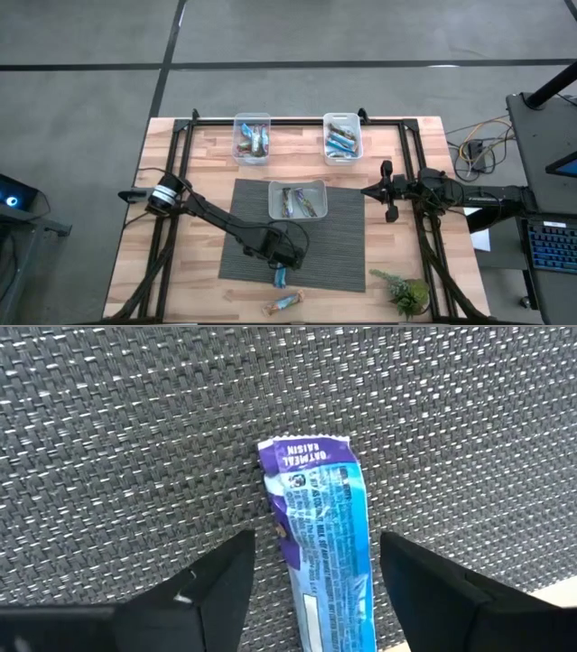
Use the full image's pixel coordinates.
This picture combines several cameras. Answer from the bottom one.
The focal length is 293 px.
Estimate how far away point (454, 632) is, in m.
0.064
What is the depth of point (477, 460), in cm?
11.9
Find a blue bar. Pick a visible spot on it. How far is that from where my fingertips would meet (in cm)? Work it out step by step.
Where the fingertips would meet: pixel (318, 543), depth ≈ 11.0 cm
Blue bar: pixel (327, 535), depth ≈ 9.3 cm
Ahead = object depth - fingertip depth = 9.3 - 11.0 = -1.7 cm
Right of the fingertips ≈ 0.1 cm
Down from the fingertips ≈ -0.5 cm
Distance = √(ahead² + right² + down²) = √((-1.7)² + 0.1² + (-0.5)²) = 1.8 cm
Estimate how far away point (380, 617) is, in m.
0.134
